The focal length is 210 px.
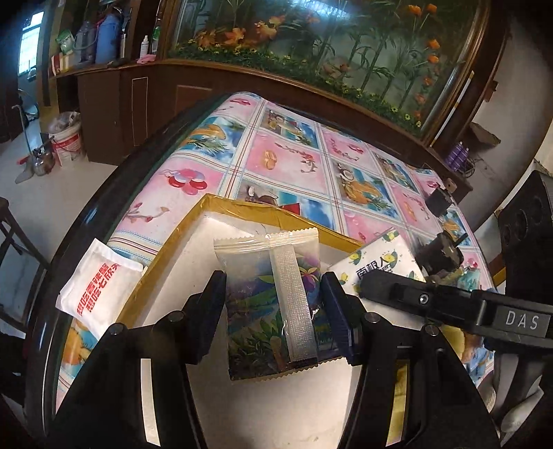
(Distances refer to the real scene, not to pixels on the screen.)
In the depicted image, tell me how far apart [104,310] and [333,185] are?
0.34 meters

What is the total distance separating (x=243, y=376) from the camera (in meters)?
0.09

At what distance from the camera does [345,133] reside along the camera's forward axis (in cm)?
53.3

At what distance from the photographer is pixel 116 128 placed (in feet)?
3.15

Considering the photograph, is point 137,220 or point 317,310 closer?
point 317,310

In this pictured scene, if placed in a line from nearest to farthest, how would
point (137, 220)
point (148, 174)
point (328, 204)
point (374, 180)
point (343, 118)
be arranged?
point (137, 220) → point (148, 174) → point (328, 204) → point (374, 180) → point (343, 118)

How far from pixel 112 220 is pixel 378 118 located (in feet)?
4.50

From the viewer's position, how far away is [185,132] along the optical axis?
295 millimetres

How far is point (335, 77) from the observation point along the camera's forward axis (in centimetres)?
97.9

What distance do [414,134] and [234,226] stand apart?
1.51 m

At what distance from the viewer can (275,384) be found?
0.422ft

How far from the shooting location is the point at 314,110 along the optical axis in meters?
1.07

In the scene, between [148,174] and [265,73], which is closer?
[148,174]

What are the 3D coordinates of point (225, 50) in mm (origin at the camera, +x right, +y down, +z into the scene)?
(-263, -960, 851)

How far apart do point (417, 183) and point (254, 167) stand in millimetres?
478

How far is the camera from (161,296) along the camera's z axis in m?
0.14

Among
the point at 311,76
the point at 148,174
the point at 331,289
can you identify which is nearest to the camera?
the point at 331,289

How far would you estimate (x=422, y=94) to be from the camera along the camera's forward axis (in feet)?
3.12

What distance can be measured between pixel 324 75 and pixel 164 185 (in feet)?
3.91

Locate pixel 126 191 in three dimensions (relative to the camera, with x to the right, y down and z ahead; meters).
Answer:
(-0.169, -0.039, 0.200)

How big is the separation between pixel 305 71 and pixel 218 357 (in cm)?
130.6

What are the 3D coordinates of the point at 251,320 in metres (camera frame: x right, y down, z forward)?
(-0.012, 0.051, 0.106)

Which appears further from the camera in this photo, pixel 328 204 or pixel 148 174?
pixel 328 204
